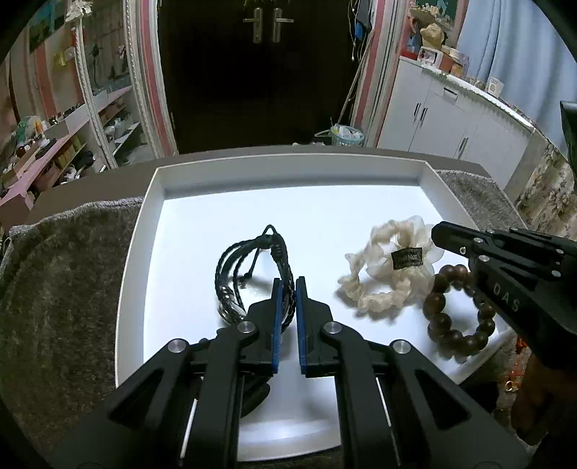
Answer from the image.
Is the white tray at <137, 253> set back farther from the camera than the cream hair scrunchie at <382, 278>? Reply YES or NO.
NO.
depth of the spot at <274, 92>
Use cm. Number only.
138.4
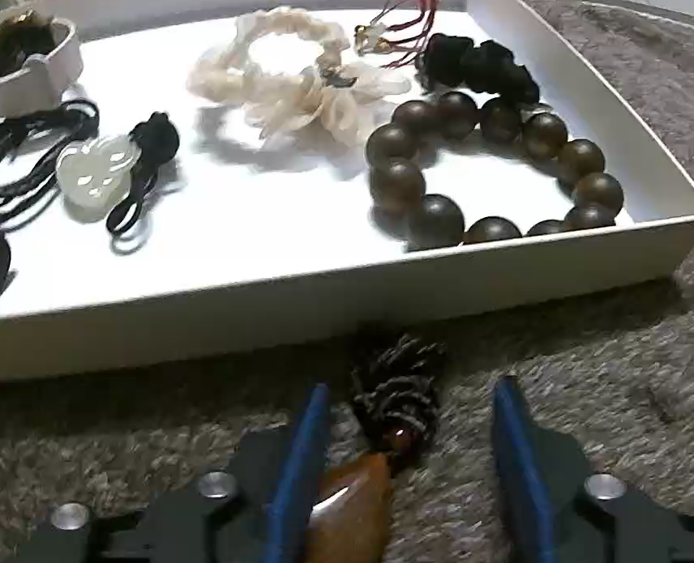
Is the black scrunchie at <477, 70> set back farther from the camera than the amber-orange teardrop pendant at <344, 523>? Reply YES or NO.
YES.
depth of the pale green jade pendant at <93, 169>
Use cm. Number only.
16.7
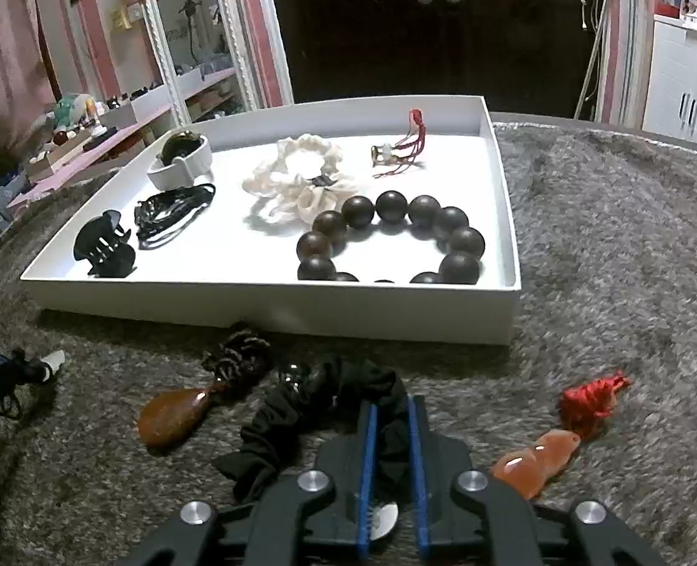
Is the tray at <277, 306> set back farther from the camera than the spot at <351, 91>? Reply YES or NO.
NO.
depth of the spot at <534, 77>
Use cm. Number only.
137.9
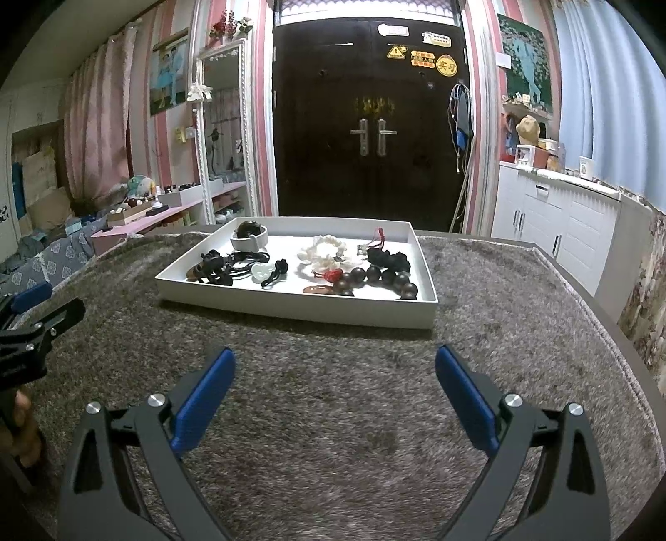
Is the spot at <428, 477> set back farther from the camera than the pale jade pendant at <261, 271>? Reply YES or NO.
NO.
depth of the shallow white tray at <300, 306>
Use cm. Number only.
24.5
